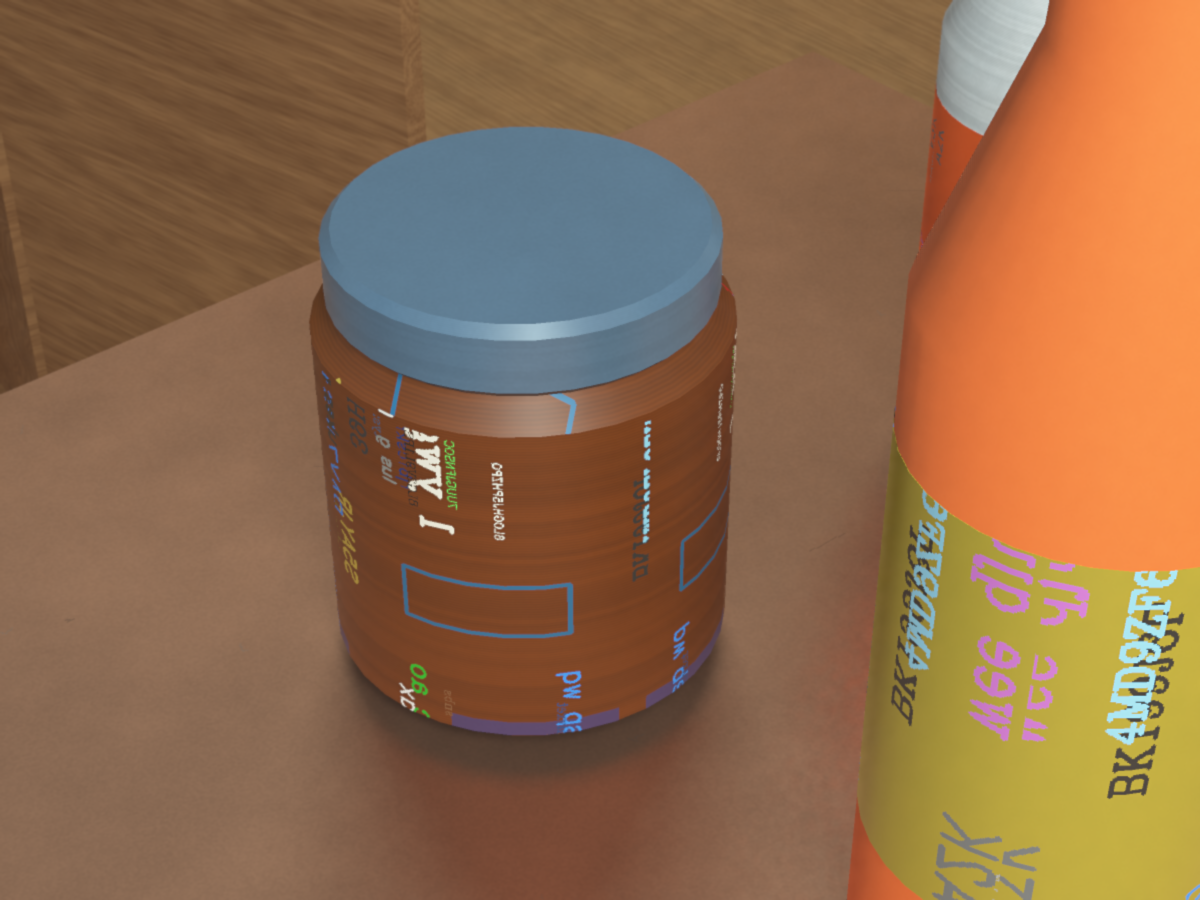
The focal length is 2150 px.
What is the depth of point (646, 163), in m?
0.408
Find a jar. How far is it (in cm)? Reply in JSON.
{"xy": [526, 426], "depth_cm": 37.2}
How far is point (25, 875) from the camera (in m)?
0.394
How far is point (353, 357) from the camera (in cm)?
38.5
